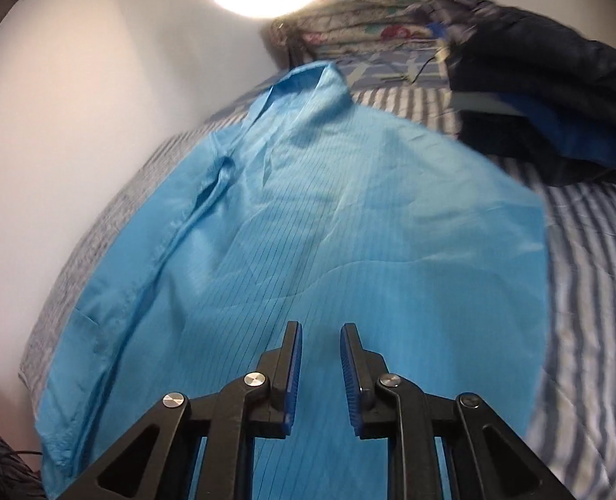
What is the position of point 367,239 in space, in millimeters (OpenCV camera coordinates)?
(42, -8, 191)

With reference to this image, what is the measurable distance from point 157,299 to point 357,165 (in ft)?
0.76

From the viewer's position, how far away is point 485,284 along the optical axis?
145 millimetres

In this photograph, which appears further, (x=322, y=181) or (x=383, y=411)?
(x=322, y=181)

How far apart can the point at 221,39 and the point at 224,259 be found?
0.98 meters

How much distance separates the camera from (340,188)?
0.796 ft

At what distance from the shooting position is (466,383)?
0.372 feet

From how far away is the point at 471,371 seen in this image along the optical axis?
0.385 feet

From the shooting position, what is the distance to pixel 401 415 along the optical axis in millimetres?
64

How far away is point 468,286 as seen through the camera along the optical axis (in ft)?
0.49

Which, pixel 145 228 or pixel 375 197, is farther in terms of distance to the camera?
pixel 145 228

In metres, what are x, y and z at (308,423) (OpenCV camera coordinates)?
(0.000, 0.092, 0.122)

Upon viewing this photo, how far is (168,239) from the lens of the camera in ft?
0.87

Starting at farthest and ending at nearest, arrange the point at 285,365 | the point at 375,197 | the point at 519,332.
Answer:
the point at 375,197 > the point at 519,332 > the point at 285,365

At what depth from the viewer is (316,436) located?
0.12 metres

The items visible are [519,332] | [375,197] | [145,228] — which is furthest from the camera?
[145,228]

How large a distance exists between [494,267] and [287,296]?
143mm

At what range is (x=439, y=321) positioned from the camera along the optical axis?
0.14 metres

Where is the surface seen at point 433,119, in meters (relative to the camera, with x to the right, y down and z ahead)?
(0.164, -0.176, 0.301)

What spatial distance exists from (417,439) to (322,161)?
10.60 inches

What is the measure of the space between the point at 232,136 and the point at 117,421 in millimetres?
417

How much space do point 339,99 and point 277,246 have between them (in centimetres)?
27.5

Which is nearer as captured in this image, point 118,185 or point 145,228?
point 145,228
